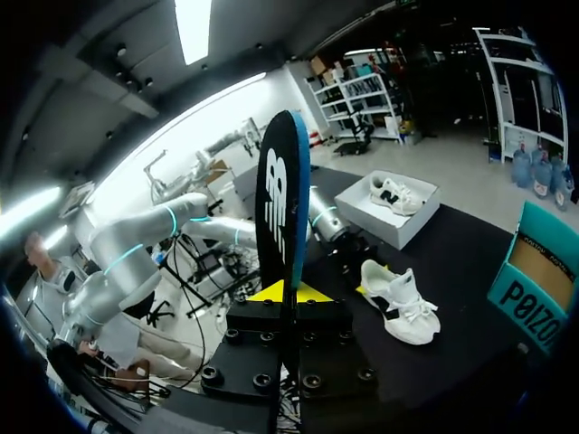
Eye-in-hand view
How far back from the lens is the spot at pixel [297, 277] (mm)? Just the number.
98
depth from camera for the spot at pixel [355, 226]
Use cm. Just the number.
79.1
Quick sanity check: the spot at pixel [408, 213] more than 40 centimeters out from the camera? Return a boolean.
true
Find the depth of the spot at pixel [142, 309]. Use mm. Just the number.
1571
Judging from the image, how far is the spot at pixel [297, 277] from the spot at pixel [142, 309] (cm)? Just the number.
259.4
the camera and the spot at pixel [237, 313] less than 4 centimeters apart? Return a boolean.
false
